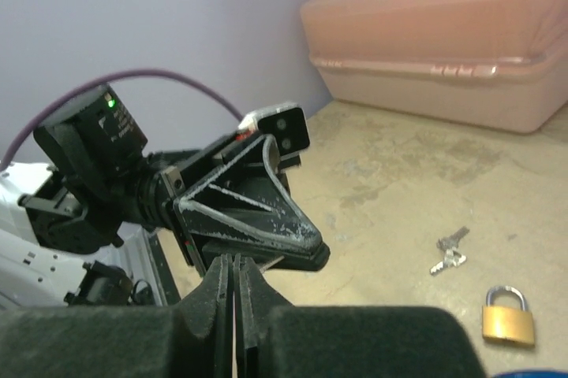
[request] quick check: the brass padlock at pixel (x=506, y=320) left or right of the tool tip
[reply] Right.
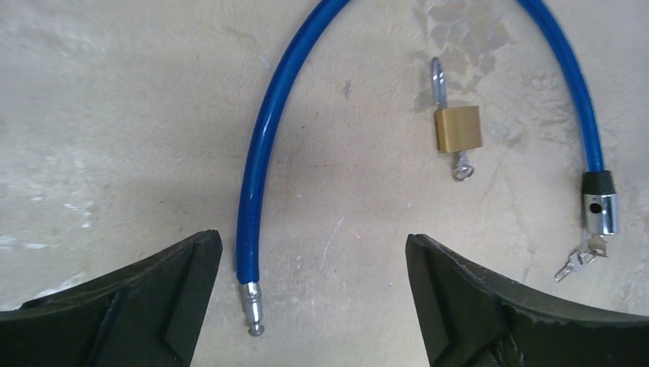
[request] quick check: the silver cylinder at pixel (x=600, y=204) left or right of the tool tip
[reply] Right.
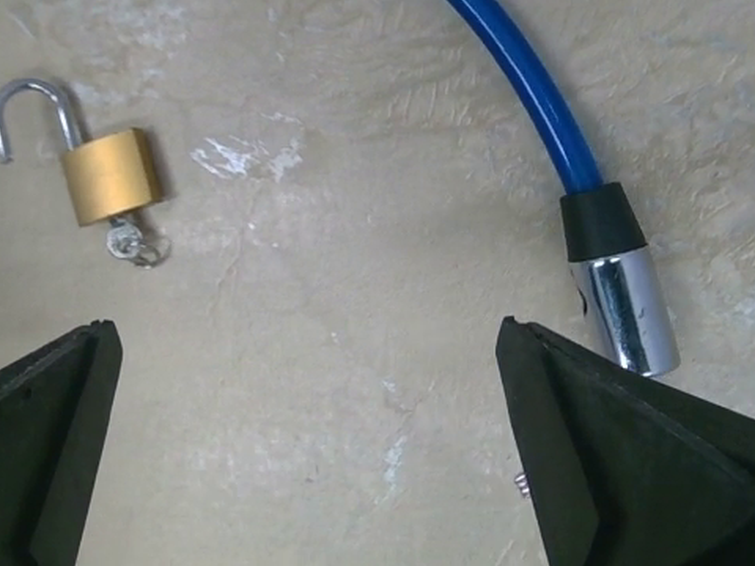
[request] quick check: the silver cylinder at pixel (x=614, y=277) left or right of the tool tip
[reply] Right.
